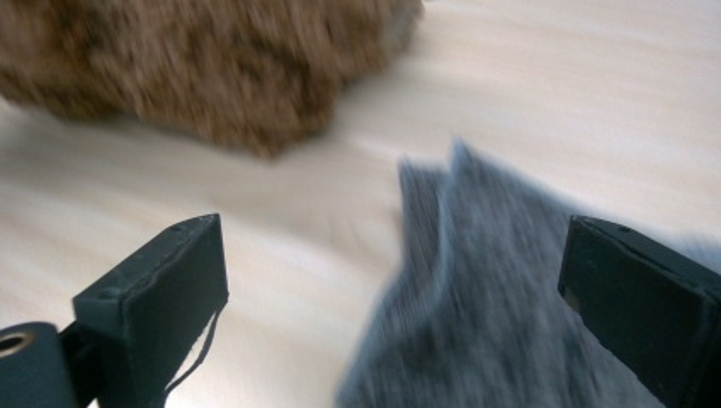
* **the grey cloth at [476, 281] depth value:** 17 cm
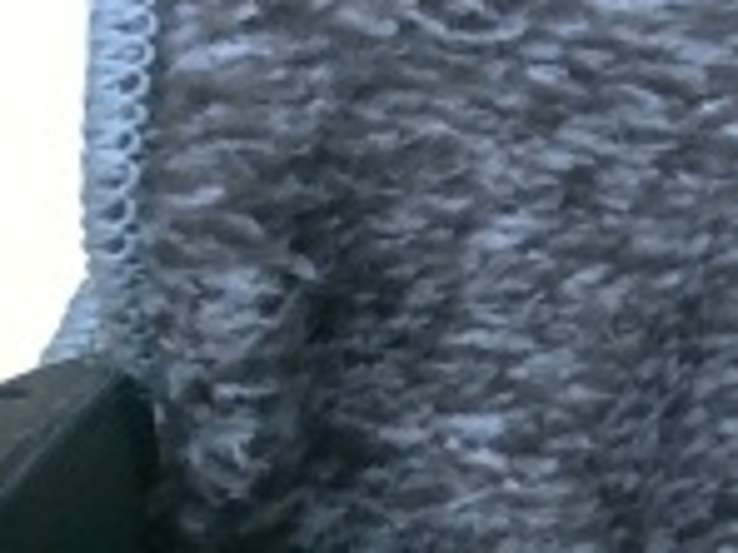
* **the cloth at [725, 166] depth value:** 9 cm
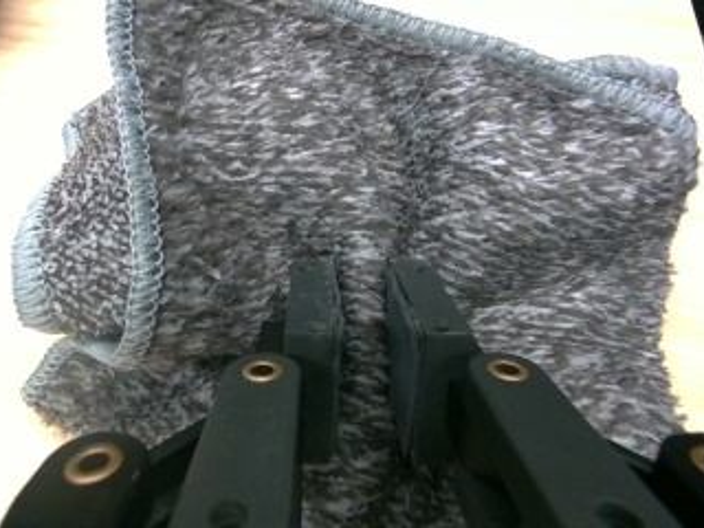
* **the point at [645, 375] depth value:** 10 cm
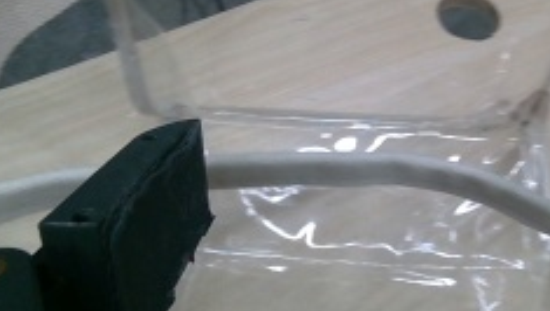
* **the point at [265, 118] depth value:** 34 cm
